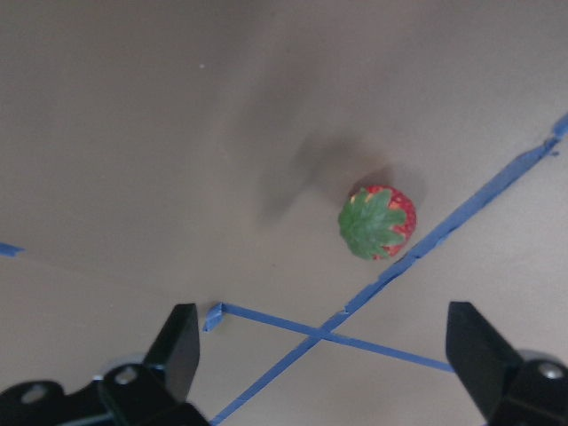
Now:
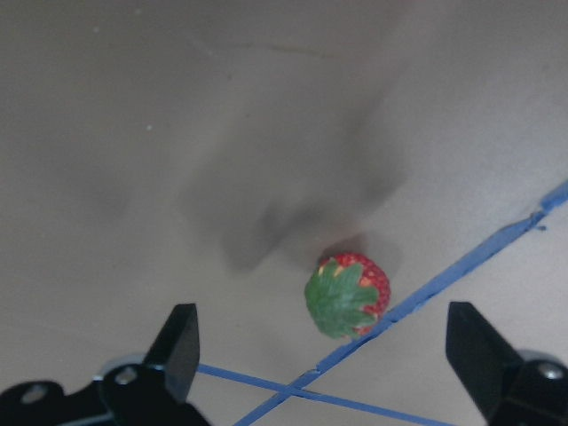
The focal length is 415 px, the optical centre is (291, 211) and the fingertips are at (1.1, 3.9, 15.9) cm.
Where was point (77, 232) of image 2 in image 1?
[132, 172]
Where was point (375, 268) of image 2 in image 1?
[402, 196]
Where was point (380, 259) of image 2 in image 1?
[406, 190]
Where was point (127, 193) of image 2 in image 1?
[179, 132]
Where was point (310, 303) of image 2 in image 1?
[343, 228]
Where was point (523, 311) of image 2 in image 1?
[538, 245]
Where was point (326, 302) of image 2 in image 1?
[359, 224]
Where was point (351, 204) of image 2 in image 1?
[379, 136]
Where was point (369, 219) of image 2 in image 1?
[396, 150]
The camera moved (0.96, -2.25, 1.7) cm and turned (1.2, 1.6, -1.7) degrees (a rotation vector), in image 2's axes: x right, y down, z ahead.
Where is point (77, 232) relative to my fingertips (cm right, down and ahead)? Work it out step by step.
Match in image 1: (132, 172)
Lens distortion: small
Corrected for the turn = (132, 172) rotated by (-1.2, -1.6, 1.7) degrees = (120, 175)
Parallax in y = 175 - 232 = -57 px
Pixels from centre = 175 - 211 = -36 px
Depth = (focal length × move down - pixels from centre × move ahead) / parallax = (415 × (-2.25) - (-36) × 1.7) / (-57) = (-933.75 - (-61.2)) / (-57) = -872.55 / (-57) = 15.3 cm
Right of the camera = (x - centre x) × depth / focal length = (77 - 291) × 15.3 / 415 = -7.9 cm
Down from the camera = (y - centre y) × depth / focal length = (232 - 211) × 15.3 / 415 = 0.8 cm
Offset = (right, down, depth) - fingertips = (-7.9, 0.8, 15.3) - (1.1, 3.9, 15.9) = (-9.0, -3.1, -0.6) cm
Between the fingers? no
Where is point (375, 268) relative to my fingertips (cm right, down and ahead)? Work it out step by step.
Match in image 1: (402, 196)
Lens distortion: small
Corrected for the turn = (402, 196) rotated by (-1.2, -1.6, 1.7) degrees = (390, 208)
Parallax in y = 208 - 268 = -60 px
Pixels from centre = 208 - 211 = -3 px
Depth = (focal length × move down - pixels from centre × move ahead) / parallax = (415 × (-2.25) - (-3) × 1.7) / (-60) = (-933.75 - (-5.1)) / (-60) = -928.65 / (-60) = 15.5 cm
Right of the camera = (x - centre x) × depth / focal length = (375 - 291) × 15.5 / 415 = 3.1 cm
Down from the camera = (y - centre y) × depth / focal length = (268 - 211) × 15.5 / 415 = 2.1 cm
Offset = (right, down, depth) - fingertips = (3.1, 2.1, 15.5) - (1.1, 3.9, 15.9) = (2.0, -1.8, -0.4) cm
Between the fingers? maybe
